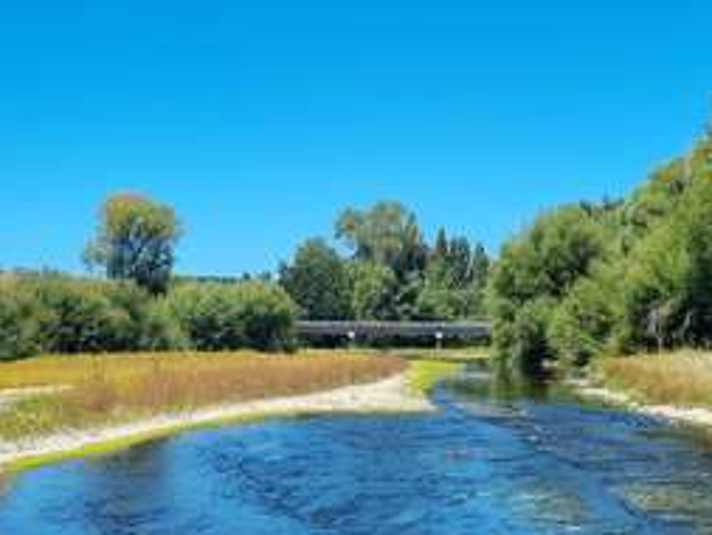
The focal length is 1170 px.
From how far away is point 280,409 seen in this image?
179ft

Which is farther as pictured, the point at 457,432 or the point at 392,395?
the point at 392,395

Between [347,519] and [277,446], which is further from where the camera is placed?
[277,446]

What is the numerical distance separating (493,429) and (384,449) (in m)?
7.26

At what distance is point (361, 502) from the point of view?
1085 inches

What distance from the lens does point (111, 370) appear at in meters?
71.9

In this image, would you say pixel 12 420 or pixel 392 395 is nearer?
pixel 12 420

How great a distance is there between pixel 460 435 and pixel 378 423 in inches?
235

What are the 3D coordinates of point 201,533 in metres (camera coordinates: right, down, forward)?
(-3.07, 5.28, 23.74)

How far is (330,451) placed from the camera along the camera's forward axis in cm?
3768

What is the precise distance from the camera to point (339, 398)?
61.9m

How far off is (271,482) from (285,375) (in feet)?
125

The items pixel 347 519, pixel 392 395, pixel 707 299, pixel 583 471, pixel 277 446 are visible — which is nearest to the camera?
pixel 347 519

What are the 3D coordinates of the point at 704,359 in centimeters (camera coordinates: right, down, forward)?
(1861, 486, 6219)

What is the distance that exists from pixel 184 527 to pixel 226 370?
144ft

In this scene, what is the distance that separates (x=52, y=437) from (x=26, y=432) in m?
0.86

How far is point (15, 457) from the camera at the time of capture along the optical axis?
35.4 m

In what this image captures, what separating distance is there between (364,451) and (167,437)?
8438 millimetres

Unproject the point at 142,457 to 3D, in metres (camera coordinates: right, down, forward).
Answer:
(-6.48, 5.75, 36.15)

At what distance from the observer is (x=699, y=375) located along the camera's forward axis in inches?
2173

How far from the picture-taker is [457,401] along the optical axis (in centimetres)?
6117

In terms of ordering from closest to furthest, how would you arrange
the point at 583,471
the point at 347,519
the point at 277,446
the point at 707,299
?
the point at 347,519, the point at 583,471, the point at 277,446, the point at 707,299

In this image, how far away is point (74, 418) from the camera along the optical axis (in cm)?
4471
